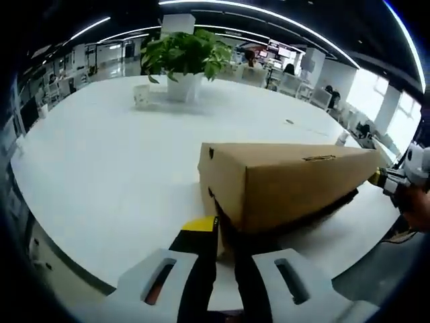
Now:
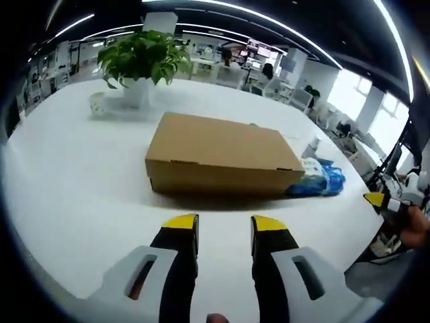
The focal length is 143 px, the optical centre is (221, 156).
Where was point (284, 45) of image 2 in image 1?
[302, 45]
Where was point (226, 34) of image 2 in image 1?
[243, 35]
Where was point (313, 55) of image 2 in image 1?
[331, 54]
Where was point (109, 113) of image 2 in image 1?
[154, 105]
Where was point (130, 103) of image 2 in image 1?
[174, 97]
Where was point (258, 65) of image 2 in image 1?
[279, 65]
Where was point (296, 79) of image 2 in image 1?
[316, 78]
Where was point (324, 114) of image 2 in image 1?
[346, 115]
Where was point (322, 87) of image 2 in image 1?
[341, 87]
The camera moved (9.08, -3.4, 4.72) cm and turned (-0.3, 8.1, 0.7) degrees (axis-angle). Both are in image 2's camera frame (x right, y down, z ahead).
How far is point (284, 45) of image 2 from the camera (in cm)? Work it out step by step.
Same point in image 1: (302, 45)
Lens distortion: too large to triangulate
Depth by eye ≈ 456.5 cm
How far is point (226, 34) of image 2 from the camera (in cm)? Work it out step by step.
Same point in image 1: (243, 35)
Lens distortion: too large to triangulate
Depth by eye ≈ 447.3 cm
